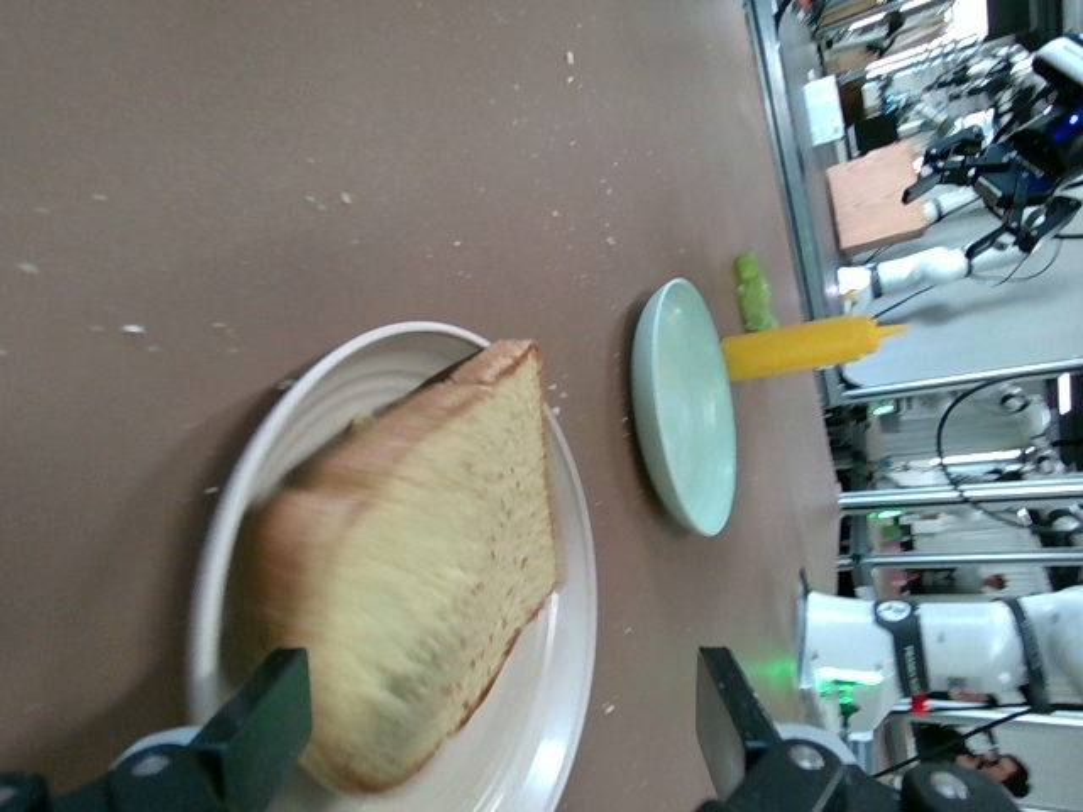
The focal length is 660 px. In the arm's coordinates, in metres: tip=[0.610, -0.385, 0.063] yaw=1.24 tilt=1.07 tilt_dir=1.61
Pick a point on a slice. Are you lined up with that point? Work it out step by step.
Slice: pixel (400, 559)
Where the gripper would land, going straight down: (370, 651)
Error right in the image ≈ 0.008 m
Error up in the image ≈ 0.026 m
Image right, in the arm's axes = (cos(yaw), sin(yaw)) = (cos(1.24), sin(1.24)) = (0.325, 0.946)
Image up, in the arm's axes = (-sin(yaw), cos(yaw)) = (-0.946, 0.325)
Move = error right * image right + error up * image up = 0.008 * (0.325, 0.946) + 0.026 * (-0.946, 0.325) = (-0.022, 0.016) m
New position = tip + move = (0.610, -0.385) + (-0.022, 0.016) = (0.588, -0.369) m
Distance to move = sqrt((-0.022)^2 + 0.016^2) = 0.027 m
Lined up (within 0.02 m)? 0.027 >= 0.02, so no
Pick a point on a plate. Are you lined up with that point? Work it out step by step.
Plate: pixel (505, 762)
Where the gripper would land, going straight down: (370, 651)
Error right in the image ≈ 0.097 m
Error up in the image ≈ -0.054 m
Image right, in the arm's axes = (cos(yaw), sin(yaw)) = (cos(1.24), sin(1.24)) = (0.325, 0.946)
Image up, in the arm's axes = (-sin(yaw), cos(yaw)) = (-0.946, 0.325)
Move = error right * image right + error up * image up = 0.097 * (0.325, 0.946) + (-0.054) * (-0.946, 0.325) = (0.083, 0.074) m
New position = tip + move = (0.610, -0.385) + (0.083, 0.074) = (0.693, -0.311) m
Distance to move = sqrt(0.083^2 + 0.074^2) = 0.111 m
Lined up (within 0.02 m)? 0.111 >= 0.02, so no
